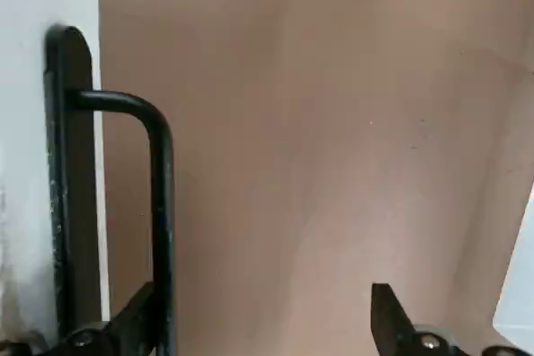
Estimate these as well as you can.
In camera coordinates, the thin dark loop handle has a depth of 4.6 inches.
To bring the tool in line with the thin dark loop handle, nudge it left.
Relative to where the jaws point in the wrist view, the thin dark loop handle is 3.2 inches up.
